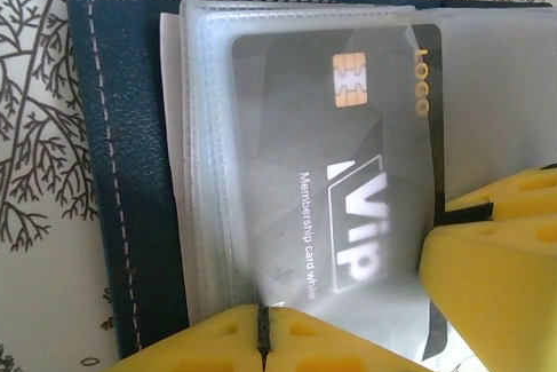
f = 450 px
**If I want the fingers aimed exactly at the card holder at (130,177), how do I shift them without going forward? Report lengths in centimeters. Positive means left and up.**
(2.4, 3.5)

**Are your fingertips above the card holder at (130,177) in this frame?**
no

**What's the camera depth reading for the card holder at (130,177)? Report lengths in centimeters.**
8.1

